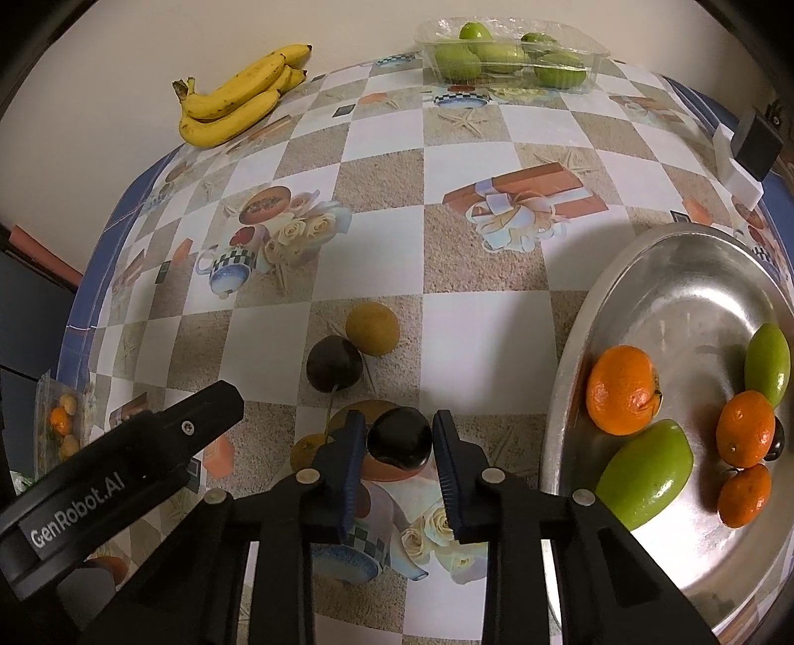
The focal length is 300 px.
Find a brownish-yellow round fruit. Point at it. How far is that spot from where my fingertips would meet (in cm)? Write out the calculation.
Where the fingertips would meet: at (398, 425), depth ≈ 12.9 cm
Brownish-yellow round fruit: at (373, 325), depth ≈ 13.4 cm
Ahead = object depth - fingertip depth = 13.4 - 12.9 = 0.5 cm
Right of the fingertips ≈ -1.1 cm
Down from the fingertips ≈ -4.3 cm
Distance = √(ahead² + right² + down²) = √(0.5² + (-1.1)² + (-4.3)²) = 4.5 cm
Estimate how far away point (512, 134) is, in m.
0.17
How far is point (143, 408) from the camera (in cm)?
18.9
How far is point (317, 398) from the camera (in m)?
0.15
